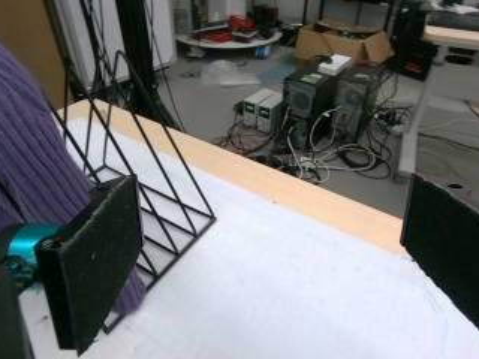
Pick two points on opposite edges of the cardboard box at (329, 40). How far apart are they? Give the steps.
Real size ≈ 65.9 cm
Endpoints: (298, 39), (388, 42)
Apparent size = √((388 − 298)² + (42 − 39)²) = 90 px
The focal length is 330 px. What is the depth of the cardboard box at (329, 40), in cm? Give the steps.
Depth = focal length × real size ÷ apparent size = 330 × 65.9 ÷ 90 = 241.6 cm
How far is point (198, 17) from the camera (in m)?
2.752
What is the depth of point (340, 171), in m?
1.557
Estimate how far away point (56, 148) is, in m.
0.200
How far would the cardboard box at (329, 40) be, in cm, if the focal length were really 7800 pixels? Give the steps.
Depth = focal length × real size ÷ apparent size = 7800 × 65.9 ÷ 90 = 5711.3 cm
